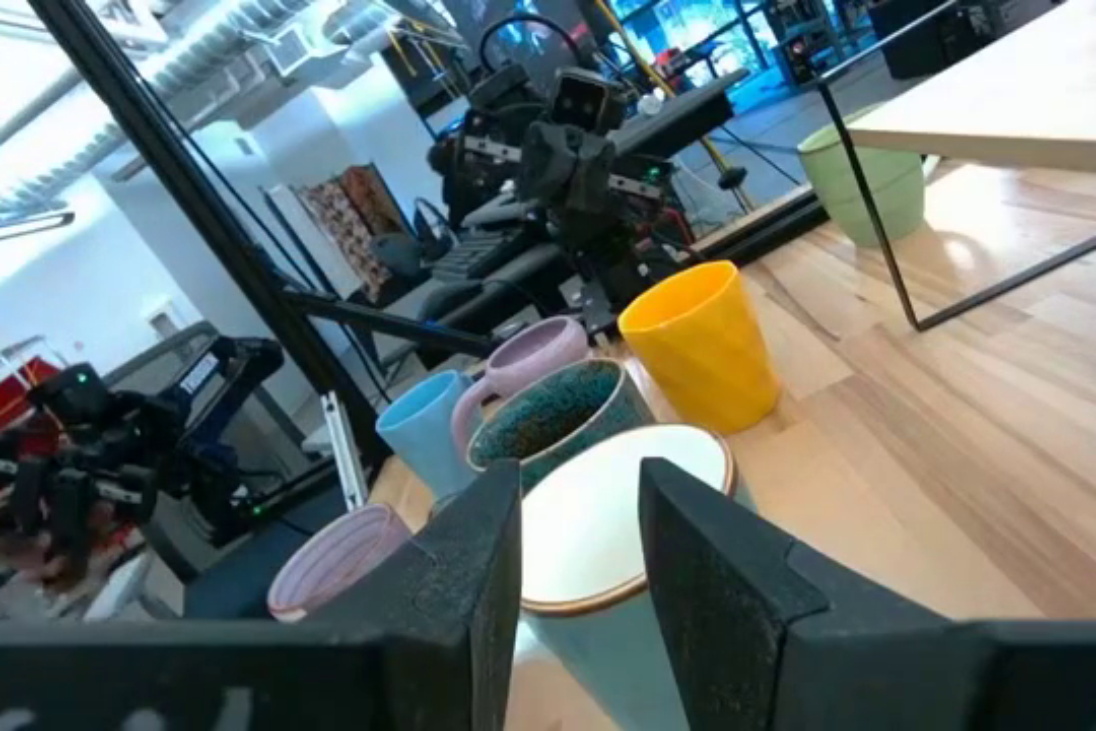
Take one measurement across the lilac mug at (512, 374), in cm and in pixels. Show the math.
Actual size ≈ 13.1 cm
Edge pixels: (451, 424), (578, 323)
Apparent size = √((578 - 451)² + (424 - 323)²) = 162 px
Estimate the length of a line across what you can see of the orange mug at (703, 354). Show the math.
Actual size ≈ 7.5 cm
Edge pixels: (655, 379), (757, 328)
Apparent size = √((757 - 655)² + (379 - 328)²) = 114 px
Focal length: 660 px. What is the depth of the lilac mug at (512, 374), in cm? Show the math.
Distance from the camera = focal length × actual size / apparent size = 660 × 13.1 / 162 = 53.4 cm
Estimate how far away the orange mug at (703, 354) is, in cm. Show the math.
Distance from the camera = focal length × actual size / apparent size = 660 × 7.5 / 114 = 43.4 cm
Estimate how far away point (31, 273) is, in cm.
376.3
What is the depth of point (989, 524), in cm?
28.0
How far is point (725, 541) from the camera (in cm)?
7.5
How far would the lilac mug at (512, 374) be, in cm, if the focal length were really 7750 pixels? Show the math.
Distance from the camera = focal length × actual size / apparent size = 7750 × 13.1 / 162 = 626.7 cm
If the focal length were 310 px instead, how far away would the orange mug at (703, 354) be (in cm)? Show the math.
Distance from the camera = focal length × actual size / apparent size = 310 × 7.5 / 114 = 20.4 cm
